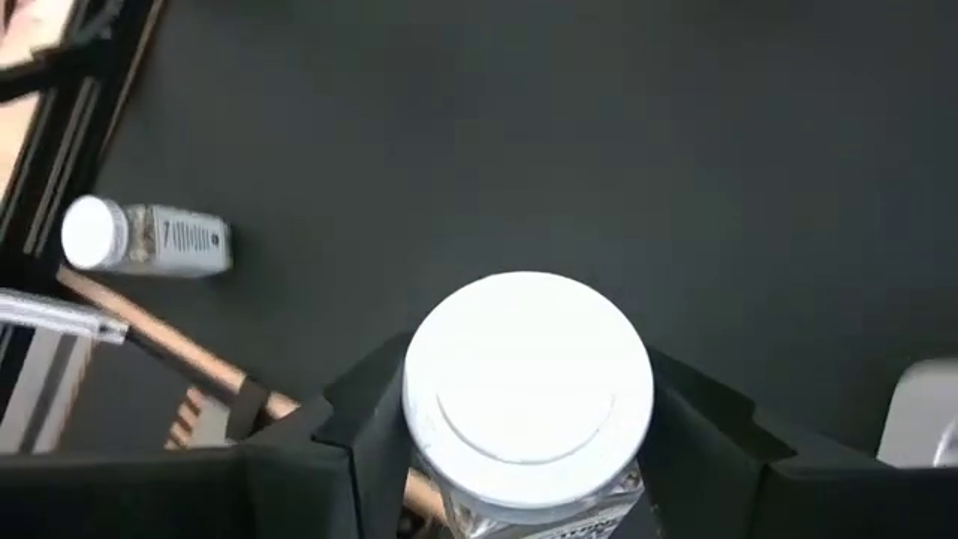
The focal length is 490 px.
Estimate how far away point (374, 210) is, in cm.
38.0
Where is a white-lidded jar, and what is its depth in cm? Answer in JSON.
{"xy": [141, 238], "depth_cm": 33.6}
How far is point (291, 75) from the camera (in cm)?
40.8
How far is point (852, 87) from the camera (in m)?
0.295
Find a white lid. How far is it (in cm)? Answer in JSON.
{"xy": [527, 384], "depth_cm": 8.4}
